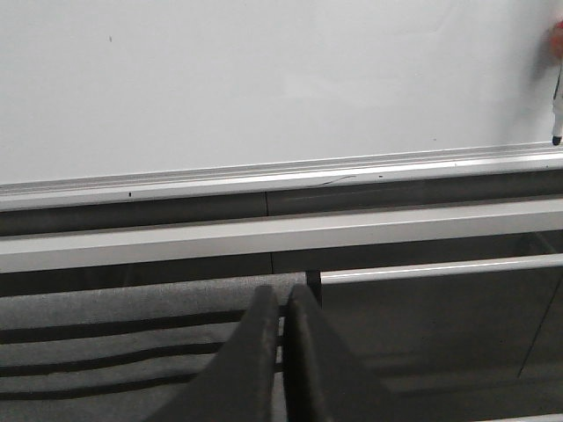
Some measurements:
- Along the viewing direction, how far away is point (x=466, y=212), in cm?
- About 31.0 cm.
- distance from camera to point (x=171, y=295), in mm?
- Maybe 349 mm.
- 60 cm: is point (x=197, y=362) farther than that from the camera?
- Nope
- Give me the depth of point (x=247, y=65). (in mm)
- 244 mm or so.
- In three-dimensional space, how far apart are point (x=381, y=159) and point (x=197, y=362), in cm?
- I'd say 24.8 cm.
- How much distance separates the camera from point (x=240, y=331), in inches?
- It's about 3.4 in away.
